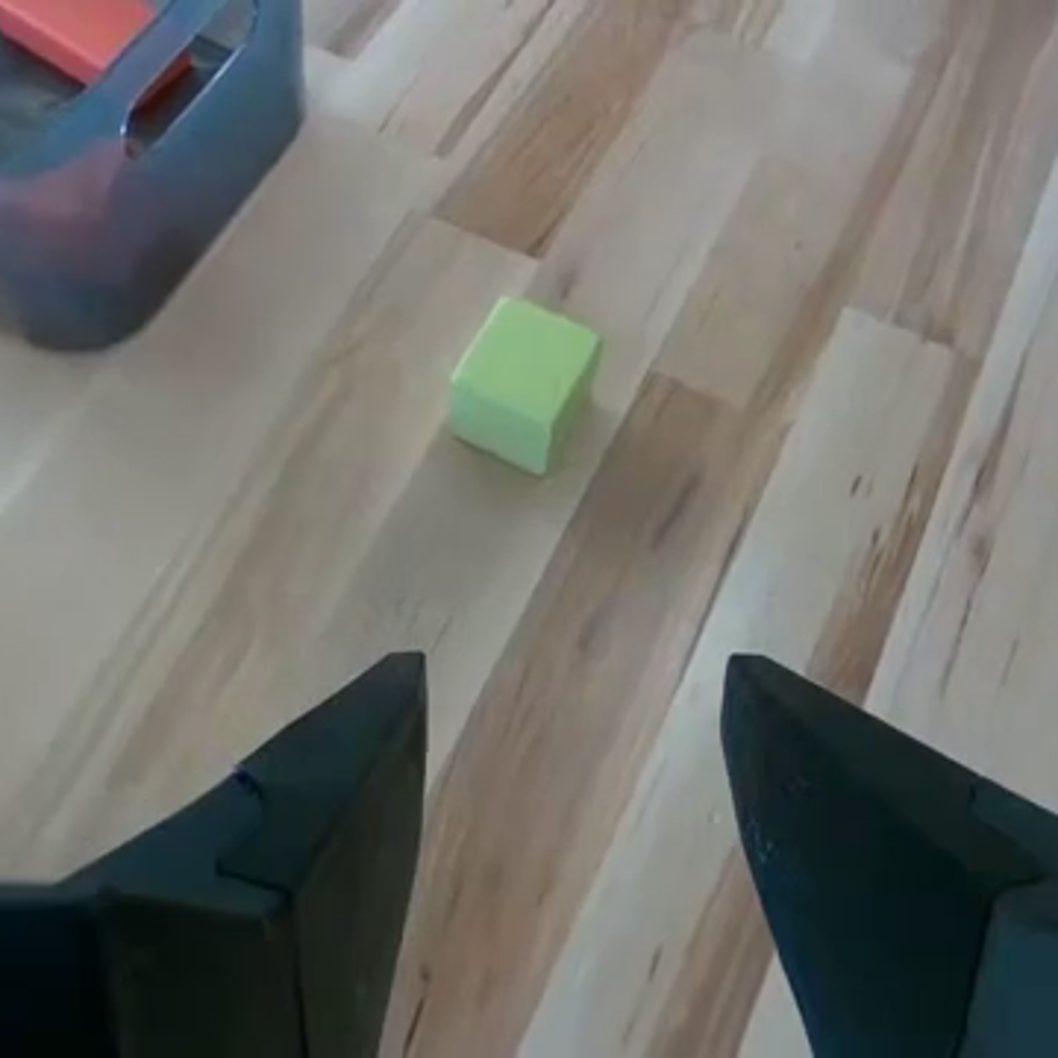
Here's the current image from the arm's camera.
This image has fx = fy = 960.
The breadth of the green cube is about 0.030 m.
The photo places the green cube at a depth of 0.237 m.
